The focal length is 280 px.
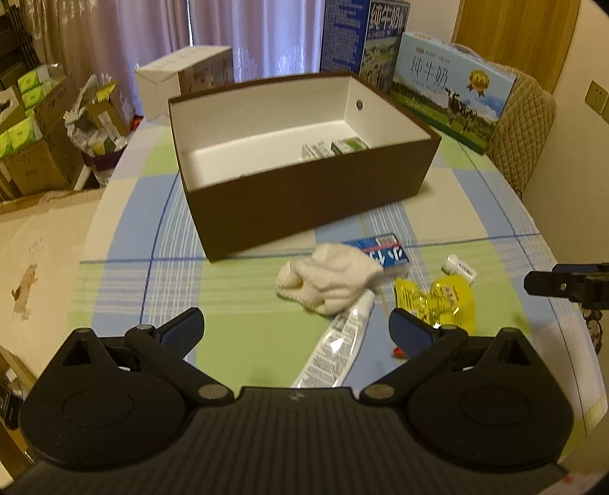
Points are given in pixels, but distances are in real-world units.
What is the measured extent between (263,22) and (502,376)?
5.039 ft

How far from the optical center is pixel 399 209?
0.414 metres

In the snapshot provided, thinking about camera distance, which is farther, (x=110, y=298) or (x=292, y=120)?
(x=292, y=120)

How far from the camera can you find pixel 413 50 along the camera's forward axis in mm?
494

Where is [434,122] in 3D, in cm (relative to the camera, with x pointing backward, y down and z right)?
(-57.6, -28.2, 32.6)

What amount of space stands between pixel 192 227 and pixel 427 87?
578 mm

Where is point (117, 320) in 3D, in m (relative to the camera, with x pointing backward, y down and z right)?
(-0.283, 0.095, -0.217)

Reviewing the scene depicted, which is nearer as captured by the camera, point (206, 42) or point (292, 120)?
point (292, 120)

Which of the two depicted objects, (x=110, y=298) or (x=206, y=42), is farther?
(x=206, y=42)

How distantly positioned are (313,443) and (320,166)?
0.275 meters

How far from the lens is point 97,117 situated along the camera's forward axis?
2.540ft

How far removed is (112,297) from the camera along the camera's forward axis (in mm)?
300

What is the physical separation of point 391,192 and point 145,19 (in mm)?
1476

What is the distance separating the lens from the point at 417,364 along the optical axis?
0.230 feet

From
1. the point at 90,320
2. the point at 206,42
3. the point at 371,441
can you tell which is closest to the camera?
the point at 371,441

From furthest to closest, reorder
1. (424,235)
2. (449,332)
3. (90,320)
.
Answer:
(424,235)
(90,320)
(449,332)

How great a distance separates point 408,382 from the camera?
6.3cm

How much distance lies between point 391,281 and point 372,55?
0.442 m

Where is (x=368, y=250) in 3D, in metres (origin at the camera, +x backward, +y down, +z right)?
(-0.331, 0.011, 0.085)

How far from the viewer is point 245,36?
1.138 m

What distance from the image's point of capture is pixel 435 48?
456mm

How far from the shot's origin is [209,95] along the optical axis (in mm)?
401

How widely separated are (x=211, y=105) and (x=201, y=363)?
15.17 inches
